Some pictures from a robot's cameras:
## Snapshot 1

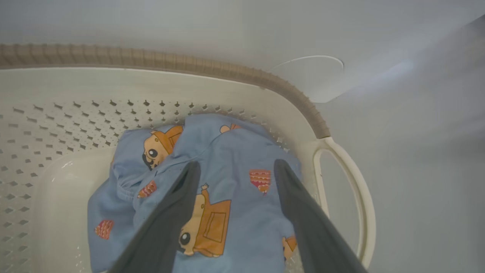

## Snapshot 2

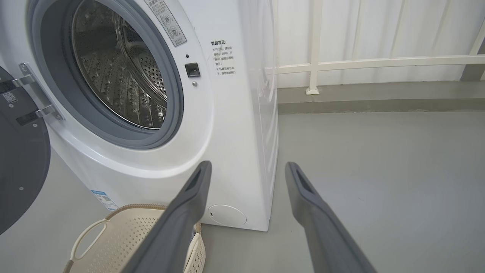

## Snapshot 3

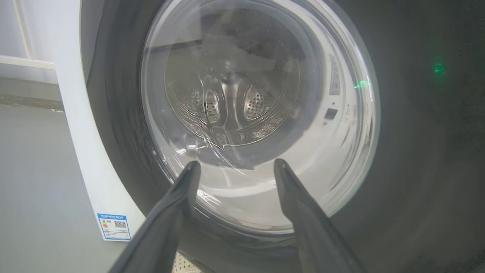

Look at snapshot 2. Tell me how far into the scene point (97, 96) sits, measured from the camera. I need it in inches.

18.5

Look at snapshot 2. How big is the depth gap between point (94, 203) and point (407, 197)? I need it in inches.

7.3

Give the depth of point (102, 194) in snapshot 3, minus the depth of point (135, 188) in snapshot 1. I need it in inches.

9.1

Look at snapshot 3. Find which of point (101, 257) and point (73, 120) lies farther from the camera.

point (101, 257)

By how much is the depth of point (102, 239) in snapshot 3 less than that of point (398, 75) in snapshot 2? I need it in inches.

19.9

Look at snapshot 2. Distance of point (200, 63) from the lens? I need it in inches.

11.4

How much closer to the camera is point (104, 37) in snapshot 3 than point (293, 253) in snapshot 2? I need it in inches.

9.1

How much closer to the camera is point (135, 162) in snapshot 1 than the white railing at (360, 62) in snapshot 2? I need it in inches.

29.7

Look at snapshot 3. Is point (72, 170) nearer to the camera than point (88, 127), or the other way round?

point (88, 127)

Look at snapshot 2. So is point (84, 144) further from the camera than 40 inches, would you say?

no

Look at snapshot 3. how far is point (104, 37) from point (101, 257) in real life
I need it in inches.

21.1

